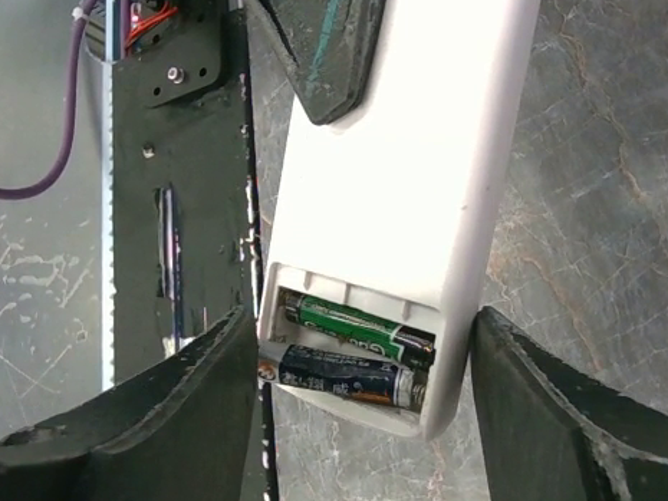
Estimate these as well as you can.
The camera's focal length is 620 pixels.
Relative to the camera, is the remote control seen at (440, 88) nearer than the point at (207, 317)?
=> yep
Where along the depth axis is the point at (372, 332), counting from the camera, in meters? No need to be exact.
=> approx. 0.14 meters
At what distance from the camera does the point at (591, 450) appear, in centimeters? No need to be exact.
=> approx. 7 centimeters
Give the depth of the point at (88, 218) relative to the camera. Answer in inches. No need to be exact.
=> approx. 18 inches
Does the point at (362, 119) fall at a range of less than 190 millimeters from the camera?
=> yep
